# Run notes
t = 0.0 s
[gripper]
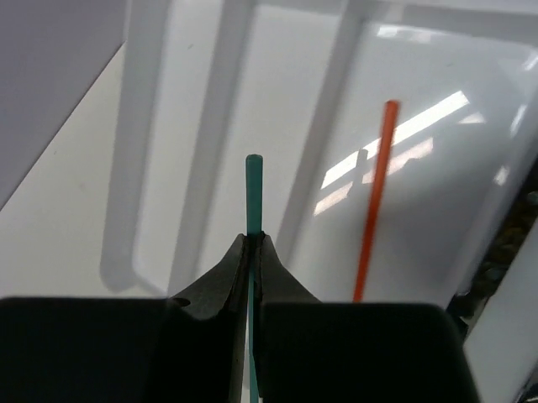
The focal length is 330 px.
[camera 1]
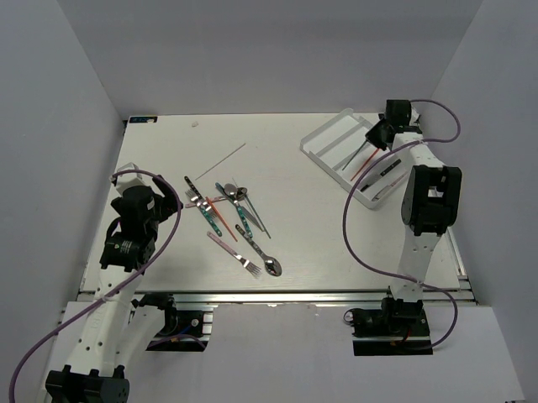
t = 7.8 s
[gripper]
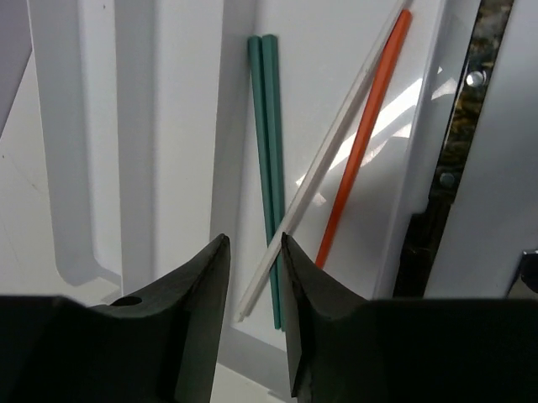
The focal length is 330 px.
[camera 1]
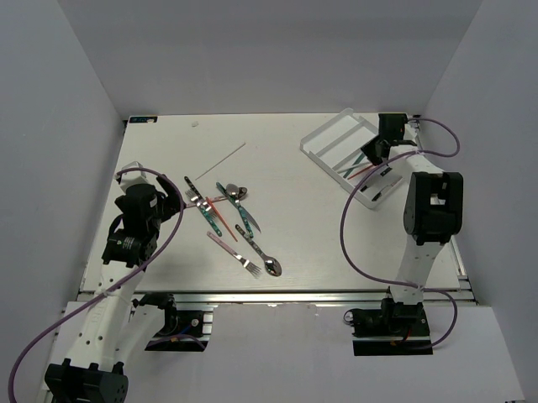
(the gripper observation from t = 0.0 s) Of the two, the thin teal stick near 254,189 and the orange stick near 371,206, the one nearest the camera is the thin teal stick.
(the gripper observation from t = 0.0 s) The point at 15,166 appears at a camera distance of 14.9 inches.
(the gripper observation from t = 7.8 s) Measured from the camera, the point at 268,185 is 8.2 inches away.
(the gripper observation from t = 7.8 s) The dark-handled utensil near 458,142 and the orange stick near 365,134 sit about 1.7 inches from each other.
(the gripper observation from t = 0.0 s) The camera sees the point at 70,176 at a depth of 14.5 inches.
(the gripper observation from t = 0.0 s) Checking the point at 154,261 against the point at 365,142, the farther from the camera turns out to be the point at 154,261.
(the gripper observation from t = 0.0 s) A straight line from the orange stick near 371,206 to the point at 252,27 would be 5.9 inches long.
